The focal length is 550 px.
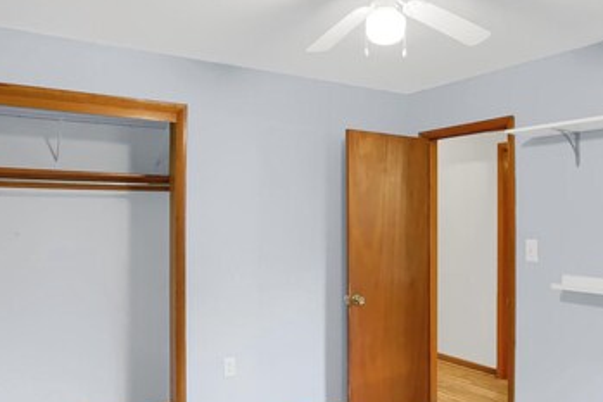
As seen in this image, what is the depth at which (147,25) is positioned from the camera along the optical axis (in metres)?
2.85

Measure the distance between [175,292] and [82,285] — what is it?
867mm

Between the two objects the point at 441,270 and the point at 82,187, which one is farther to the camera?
the point at 441,270

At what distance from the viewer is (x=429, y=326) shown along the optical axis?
3994 millimetres

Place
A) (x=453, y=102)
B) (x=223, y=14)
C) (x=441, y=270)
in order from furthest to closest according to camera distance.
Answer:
(x=441, y=270), (x=453, y=102), (x=223, y=14)

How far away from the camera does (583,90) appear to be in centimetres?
302

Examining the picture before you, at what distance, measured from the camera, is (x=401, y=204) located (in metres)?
3.84

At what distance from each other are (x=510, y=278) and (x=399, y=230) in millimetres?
830

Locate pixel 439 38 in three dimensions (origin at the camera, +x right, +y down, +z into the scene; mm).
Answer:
(742, -859, 2931)

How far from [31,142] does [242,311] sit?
1.77 metres

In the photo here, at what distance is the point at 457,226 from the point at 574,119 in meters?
2.50

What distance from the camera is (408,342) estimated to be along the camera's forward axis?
12.6 feet

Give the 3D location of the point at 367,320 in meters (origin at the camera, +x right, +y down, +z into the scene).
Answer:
(0.45, 0.81, 3.64)

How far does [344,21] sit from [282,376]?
2.38m

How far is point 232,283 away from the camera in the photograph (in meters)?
3.46

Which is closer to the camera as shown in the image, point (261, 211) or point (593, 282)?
point (593, 282)

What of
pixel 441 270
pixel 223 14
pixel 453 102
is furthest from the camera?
pixel 441 270

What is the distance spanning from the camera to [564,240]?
308 centimetres

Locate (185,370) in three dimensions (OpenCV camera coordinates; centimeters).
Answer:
(-69, 102, 328)

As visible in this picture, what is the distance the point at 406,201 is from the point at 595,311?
4.75 feet

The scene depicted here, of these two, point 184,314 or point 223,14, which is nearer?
point 223,14

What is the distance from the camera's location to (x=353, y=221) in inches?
142

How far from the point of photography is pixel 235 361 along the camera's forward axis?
345 cm
